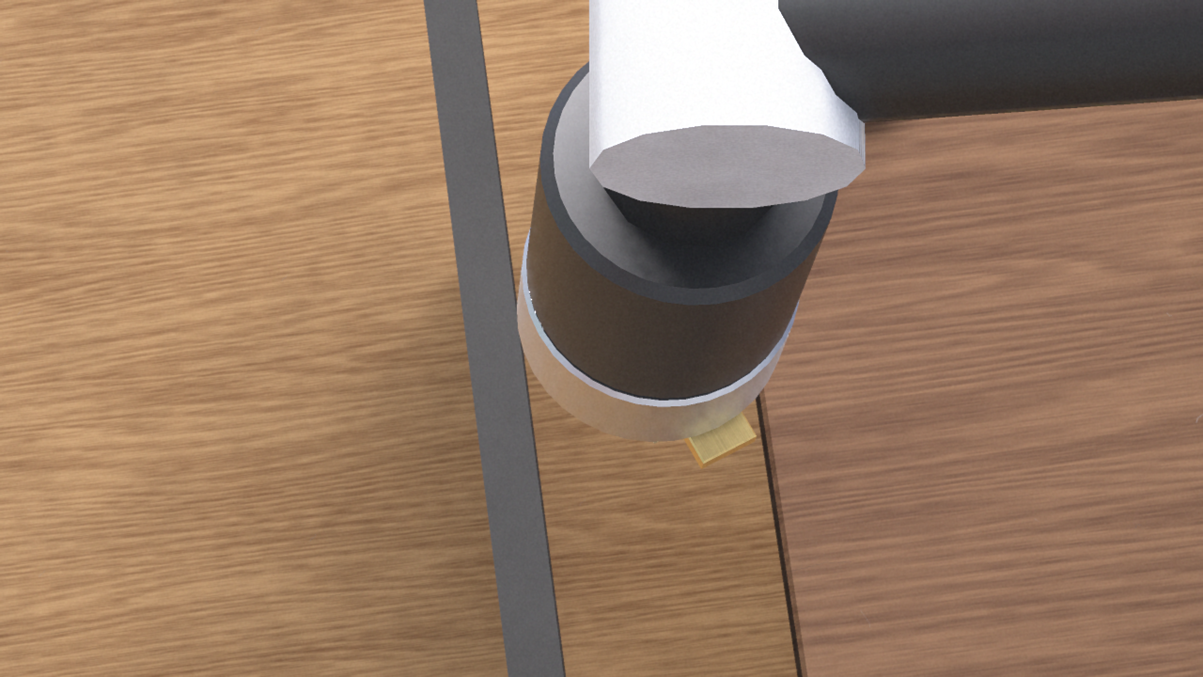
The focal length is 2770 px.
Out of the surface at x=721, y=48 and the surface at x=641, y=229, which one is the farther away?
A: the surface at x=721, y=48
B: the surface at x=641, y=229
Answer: B
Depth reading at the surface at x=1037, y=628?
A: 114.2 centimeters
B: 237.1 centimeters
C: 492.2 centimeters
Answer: A
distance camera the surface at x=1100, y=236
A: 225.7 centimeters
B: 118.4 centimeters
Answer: B
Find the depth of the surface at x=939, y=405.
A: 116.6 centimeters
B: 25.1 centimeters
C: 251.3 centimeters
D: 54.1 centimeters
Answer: A
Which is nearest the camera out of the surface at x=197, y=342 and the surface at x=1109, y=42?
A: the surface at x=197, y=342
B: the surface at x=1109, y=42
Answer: B
